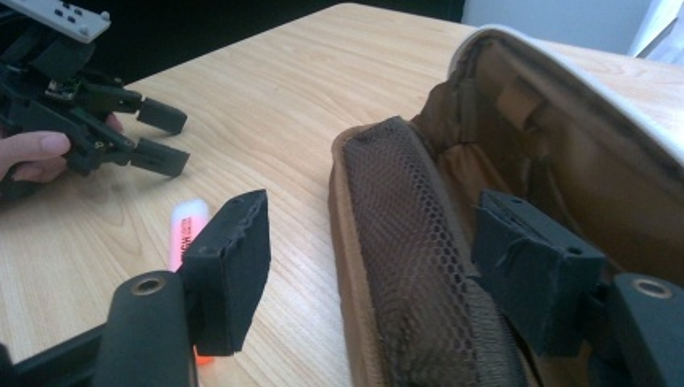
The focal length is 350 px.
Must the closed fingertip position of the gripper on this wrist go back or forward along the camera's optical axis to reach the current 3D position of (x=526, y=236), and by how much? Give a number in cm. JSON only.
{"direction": "back", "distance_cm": 3.7}

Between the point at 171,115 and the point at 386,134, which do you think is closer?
the point at 386,134

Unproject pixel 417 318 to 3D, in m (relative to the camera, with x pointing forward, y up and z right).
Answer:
(0.137, -0.049, 0.030)

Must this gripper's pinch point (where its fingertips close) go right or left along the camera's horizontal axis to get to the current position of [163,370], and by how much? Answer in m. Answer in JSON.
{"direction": "left", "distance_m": 0.033}

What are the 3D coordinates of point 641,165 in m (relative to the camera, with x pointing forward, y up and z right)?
(0.114, 0.009, 0.098)

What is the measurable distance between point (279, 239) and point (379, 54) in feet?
1.04

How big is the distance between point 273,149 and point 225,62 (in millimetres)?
242

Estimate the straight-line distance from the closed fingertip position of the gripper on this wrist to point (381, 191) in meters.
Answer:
0.09

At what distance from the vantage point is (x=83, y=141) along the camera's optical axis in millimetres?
245

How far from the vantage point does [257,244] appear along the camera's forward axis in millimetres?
86

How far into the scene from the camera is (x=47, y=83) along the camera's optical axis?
0.823 ft

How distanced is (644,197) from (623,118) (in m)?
0.03

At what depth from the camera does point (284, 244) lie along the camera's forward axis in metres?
0.24

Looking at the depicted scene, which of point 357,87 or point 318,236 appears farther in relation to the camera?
point 357,87

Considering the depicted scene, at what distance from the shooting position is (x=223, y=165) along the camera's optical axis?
0.31m

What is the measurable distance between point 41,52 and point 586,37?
1.89 metres

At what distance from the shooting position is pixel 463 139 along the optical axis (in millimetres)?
264

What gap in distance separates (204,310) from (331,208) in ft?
0.52

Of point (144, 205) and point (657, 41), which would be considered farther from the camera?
point (657, 41)

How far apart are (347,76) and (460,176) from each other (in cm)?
22.0

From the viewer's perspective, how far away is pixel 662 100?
1.053 ft

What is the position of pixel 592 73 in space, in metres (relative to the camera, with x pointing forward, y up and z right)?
(0.371, 0.128, 0.269)

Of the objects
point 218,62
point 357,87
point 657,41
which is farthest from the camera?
point 657,41

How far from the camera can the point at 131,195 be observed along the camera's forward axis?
0.953ft

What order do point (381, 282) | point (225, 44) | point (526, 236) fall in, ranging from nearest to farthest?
point (526, 236) < point (381, 282) < point (225, 44)

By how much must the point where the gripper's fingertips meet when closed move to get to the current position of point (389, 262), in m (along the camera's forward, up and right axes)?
(0.050, -0.025, 0.013)

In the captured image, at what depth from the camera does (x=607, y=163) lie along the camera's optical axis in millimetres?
127
